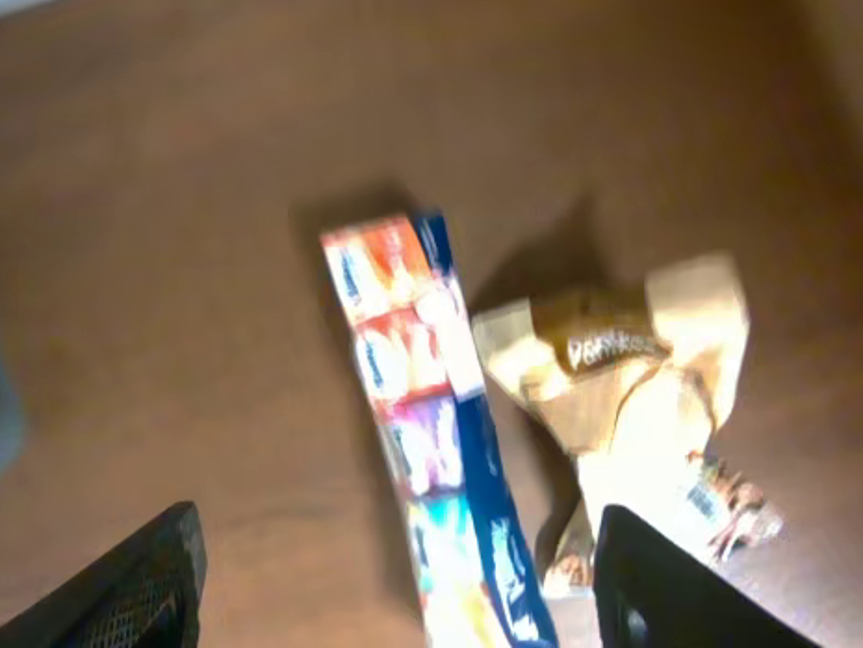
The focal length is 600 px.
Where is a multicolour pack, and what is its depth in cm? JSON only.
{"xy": [388, 257], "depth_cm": 35.3}
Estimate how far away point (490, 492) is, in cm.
34.0
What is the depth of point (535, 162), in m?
0.419
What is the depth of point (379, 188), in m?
0.420
